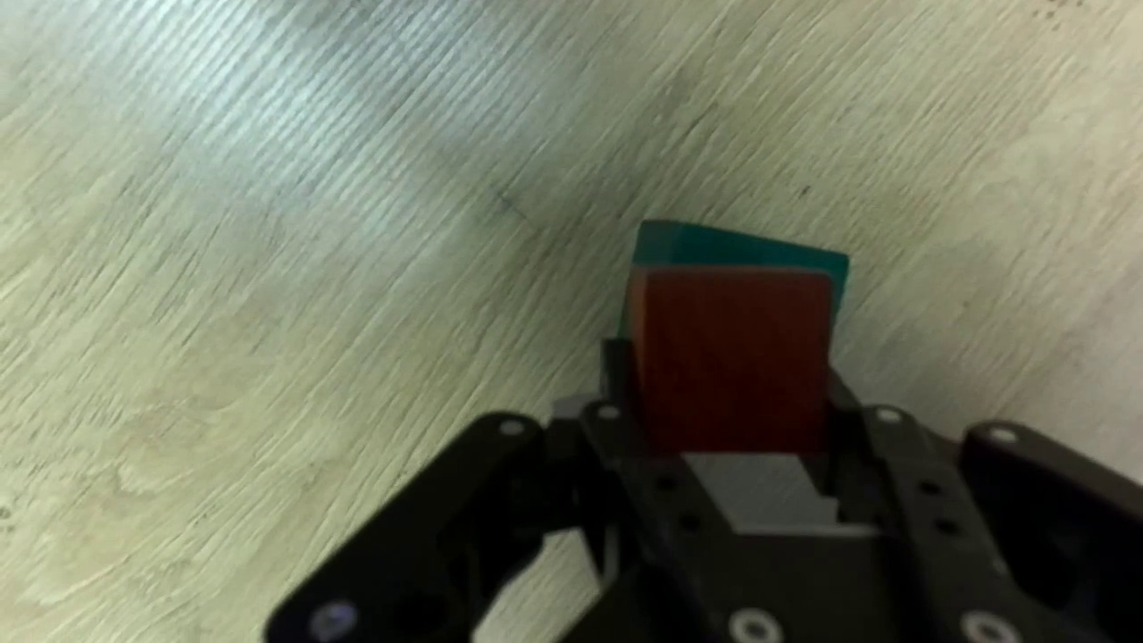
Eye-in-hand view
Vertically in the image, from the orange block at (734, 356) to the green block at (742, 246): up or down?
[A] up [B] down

A

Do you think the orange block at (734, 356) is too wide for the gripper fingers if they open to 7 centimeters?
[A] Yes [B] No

B

